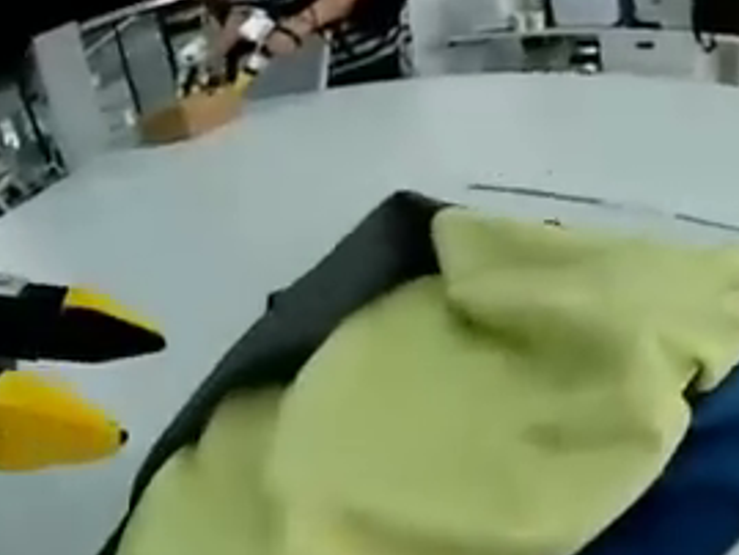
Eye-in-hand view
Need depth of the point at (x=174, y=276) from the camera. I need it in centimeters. Roughly 46.4cm from the viewpoint.
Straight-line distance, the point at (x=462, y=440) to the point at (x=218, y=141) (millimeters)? The distance is about 1042mm.
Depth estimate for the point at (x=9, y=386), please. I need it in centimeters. Roughly 15.4cm.
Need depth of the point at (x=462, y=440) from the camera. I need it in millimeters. Close to 180mm.
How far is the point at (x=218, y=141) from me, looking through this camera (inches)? Roughly 43.8in.
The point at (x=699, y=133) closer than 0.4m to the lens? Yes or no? No
